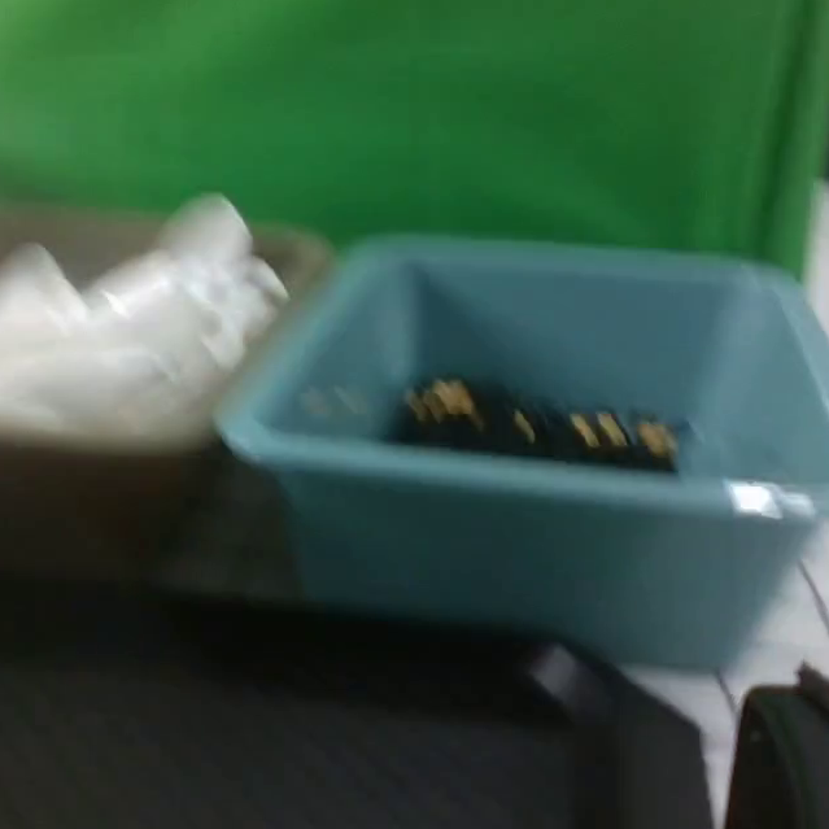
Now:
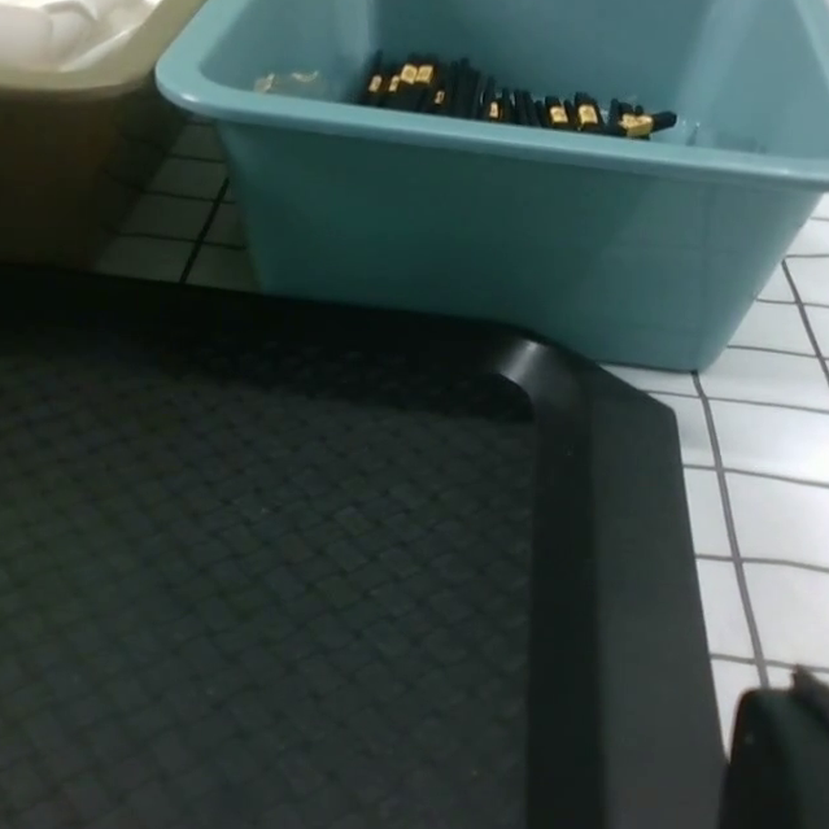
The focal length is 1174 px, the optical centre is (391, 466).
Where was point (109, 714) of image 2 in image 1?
out of view
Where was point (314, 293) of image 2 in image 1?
[355, 604]
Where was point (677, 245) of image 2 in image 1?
[692, 562]
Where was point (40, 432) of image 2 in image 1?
[96, 749]
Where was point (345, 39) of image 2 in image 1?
[387, 360]
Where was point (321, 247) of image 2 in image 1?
[361, 563]
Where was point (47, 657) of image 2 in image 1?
out of view
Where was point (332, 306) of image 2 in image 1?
[372, 617]
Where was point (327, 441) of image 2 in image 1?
[367, 753]
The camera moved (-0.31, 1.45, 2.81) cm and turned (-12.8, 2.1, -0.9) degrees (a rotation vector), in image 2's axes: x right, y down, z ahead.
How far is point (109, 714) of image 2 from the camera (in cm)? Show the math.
In image 1: out of view, so can't triangulate
Depth ≈ 28.2 cm
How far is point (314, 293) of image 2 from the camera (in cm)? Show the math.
In image 1: (355, 604)
Lens distortion: small
With the camera's turn undone = (355, 604) rotated by (12.8, -2.1, 0.9) degrees = (312, 340)
Parallax in y = 340 − 293 = 47 px
Pixels from centre = 340 − 466 = -126 px
Depth = (focal length × move down − pixels from centre × move ahead) ÷ parallax = (1174 × 1.45 − (-126) × 2.81) ÷ 47 = (1702.3 − (-354.06)) ÷ 47 = 2056.36 ÷ 47 = 43.8 cm
